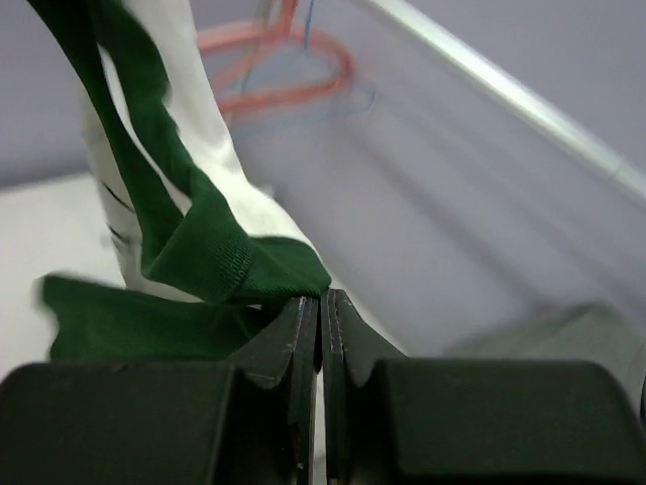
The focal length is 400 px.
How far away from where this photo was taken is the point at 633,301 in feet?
1.79

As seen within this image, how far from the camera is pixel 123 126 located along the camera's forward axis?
0.532ft

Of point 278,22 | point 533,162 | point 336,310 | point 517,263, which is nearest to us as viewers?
point 336,310

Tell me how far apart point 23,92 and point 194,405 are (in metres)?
0.81

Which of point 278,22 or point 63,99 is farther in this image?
point 63,99

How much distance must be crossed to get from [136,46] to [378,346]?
14.8cm

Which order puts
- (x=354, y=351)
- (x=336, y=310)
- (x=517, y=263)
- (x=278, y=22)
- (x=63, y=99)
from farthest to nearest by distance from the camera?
(x=63, y=99)
(x=517, y=263)
(x=278, y=22)
(x=336, y=310)
(x=354, y=351)

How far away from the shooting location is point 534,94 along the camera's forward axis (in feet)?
1.72

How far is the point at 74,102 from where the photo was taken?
707 mm

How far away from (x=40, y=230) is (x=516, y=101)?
0.71 meters

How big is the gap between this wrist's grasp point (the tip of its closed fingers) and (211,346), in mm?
55

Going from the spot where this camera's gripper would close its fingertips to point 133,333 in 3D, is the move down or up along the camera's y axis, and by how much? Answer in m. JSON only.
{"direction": "down", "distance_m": 0.021}

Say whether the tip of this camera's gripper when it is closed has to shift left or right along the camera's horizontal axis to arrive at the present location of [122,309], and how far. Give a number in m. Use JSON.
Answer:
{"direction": "left", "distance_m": 0.089}

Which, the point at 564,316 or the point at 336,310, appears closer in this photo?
the point at 336,310

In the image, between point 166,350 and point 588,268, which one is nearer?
point 166,350

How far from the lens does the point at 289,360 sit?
0.08 m

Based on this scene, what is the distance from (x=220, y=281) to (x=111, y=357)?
0.268ft

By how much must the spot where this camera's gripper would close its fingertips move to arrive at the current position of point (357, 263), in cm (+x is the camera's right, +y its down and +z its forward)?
(8.2, 2.7, 70.5)

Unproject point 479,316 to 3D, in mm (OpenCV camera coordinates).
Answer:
(287, 136, 708)

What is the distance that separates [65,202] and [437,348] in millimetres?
751

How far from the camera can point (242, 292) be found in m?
0.13

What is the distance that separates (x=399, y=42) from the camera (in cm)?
62.4

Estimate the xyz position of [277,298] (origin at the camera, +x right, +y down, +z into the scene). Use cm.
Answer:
(-1.4, 1.9, 12.9)

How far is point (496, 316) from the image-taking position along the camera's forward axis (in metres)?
0.69

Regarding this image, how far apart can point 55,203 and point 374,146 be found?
57.8 cm

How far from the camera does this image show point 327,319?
4.26 inches

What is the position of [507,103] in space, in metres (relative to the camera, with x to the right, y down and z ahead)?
(0.184, -0.135, 0.387)
